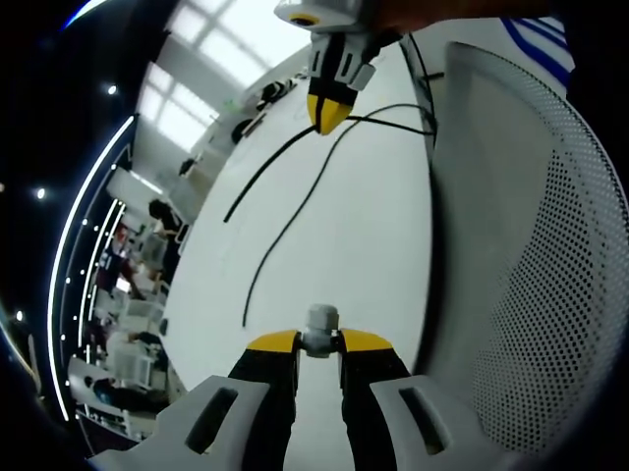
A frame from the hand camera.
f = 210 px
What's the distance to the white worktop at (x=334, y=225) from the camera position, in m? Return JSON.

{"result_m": 0.40}

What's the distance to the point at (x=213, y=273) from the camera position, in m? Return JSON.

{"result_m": 0.63}

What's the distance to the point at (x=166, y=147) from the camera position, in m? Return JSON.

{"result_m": 3.16}

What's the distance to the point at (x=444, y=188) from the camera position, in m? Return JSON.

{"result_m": 0.28}

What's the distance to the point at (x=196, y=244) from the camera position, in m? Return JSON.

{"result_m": 0.88}

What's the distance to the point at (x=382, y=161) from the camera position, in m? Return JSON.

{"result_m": 0.40}

